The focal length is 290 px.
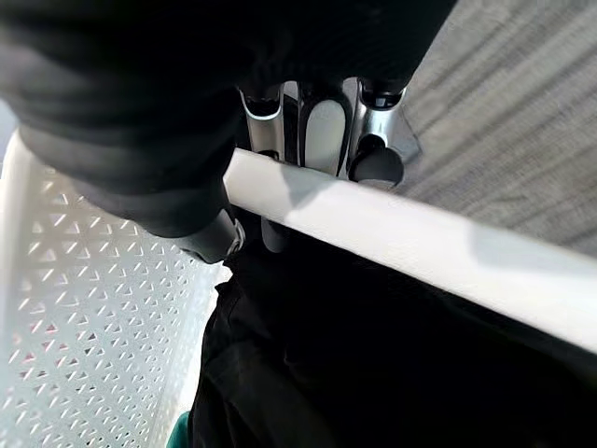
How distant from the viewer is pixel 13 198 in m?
0.116

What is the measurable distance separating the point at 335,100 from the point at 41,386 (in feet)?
0.638

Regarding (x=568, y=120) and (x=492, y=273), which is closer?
(x=492, y=273)

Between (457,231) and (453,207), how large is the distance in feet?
2.168

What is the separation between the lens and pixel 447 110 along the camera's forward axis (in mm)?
713

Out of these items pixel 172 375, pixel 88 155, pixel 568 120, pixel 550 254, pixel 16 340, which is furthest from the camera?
pixel 568 120

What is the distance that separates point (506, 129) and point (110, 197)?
2.512 ft

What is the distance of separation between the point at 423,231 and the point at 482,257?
19mm

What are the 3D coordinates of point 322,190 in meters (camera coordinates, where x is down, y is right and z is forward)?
(-0.017, 0.014, 0.108)

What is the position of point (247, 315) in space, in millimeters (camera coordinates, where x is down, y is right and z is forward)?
(42, -20, 160)

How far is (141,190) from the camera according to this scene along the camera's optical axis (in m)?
0.057

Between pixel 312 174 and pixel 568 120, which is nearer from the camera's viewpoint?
pixel 312 174

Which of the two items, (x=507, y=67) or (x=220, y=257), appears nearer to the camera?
(x=220, y=257)

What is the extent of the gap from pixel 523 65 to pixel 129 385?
847mm

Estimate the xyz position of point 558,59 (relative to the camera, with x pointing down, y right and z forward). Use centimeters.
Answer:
(-33.9, 51.9, 54.8)

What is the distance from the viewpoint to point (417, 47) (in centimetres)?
6.6

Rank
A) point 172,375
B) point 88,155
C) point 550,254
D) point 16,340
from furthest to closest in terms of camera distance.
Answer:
point 172,375 > point 16,340 > point 550,254 > point 88,155

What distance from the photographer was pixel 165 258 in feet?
0.655

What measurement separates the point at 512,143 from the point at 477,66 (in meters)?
0.215

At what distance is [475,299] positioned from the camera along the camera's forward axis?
9.9cm

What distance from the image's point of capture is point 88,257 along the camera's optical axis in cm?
14.2

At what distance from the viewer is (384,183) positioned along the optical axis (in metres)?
0.111

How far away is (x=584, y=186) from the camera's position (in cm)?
49.9
